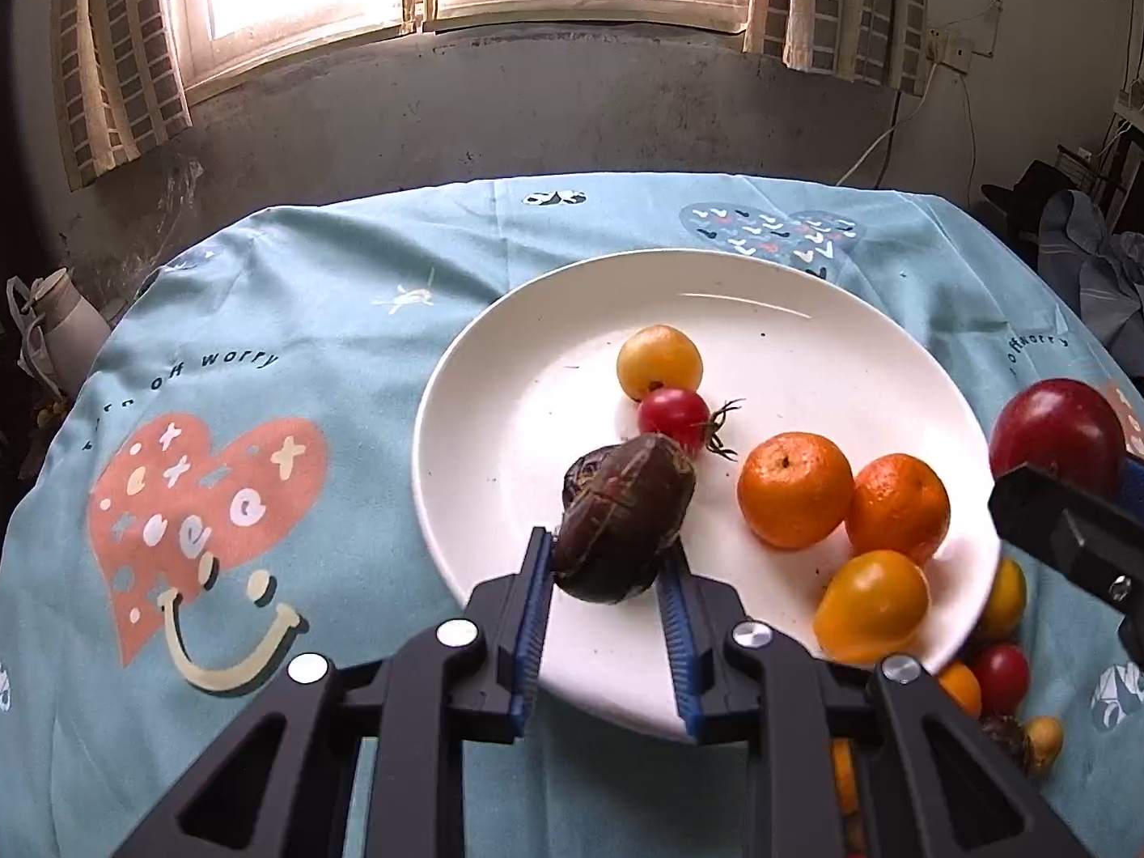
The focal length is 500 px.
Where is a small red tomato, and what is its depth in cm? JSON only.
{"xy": [673, 418], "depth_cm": 19.9}
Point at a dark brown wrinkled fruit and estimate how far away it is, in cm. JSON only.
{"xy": [627, 520], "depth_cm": 9.9}
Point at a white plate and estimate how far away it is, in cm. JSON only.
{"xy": [481, 418], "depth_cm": 21.6}
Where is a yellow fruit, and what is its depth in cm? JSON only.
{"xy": [659, 362], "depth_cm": 21.5}
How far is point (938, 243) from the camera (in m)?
0.36
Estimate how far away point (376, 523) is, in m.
0.18
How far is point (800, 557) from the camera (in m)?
0.18
